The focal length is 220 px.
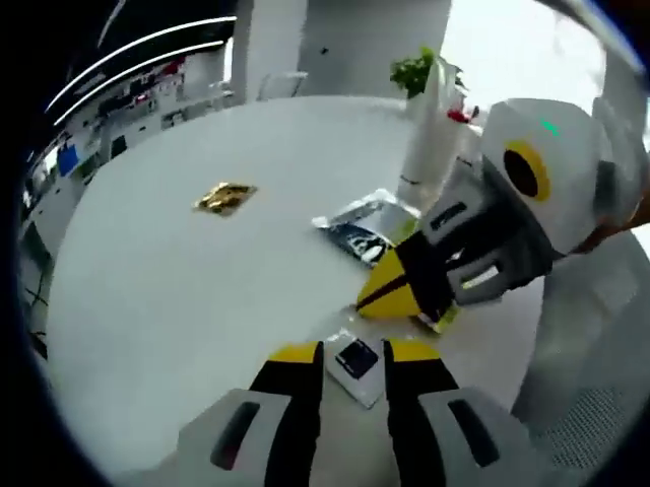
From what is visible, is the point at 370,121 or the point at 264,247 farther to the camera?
the point at 370,121

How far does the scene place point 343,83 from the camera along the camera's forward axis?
2252 millimetres

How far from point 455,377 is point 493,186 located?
13.6 cm

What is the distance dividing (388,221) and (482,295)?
0.144 metres

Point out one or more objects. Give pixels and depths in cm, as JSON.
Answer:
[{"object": "larger dark-and-silver sachet", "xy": [355, 232], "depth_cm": 21.2}, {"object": "white table", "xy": [182, 294], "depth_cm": 14.4}, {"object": "gold sachet", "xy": [225, 196], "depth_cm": 24.3}, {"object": "green plant", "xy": [411, 71], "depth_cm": 67.0}, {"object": "tall white tube", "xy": [427, 132], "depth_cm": 19.5}, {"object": "dark label", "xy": [355, 361], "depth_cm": 13.1}]

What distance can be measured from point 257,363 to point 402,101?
171.8 centimetres

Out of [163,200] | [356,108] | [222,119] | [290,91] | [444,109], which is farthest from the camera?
[290,91]

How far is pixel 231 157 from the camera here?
32.5 centimetres

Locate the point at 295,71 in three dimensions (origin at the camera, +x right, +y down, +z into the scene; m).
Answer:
(-0.657, -2.329, 2.034)

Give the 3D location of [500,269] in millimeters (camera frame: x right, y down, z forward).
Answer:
(88, 11, 99)

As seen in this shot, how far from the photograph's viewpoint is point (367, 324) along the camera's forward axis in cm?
15.2

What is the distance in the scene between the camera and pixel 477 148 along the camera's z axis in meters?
0.182

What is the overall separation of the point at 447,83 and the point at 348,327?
259mm

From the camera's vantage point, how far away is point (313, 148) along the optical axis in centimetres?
36.6

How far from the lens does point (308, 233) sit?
210 mm

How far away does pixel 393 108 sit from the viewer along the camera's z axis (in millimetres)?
918

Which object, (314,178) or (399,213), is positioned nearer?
(399,213)

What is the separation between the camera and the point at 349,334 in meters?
0.145
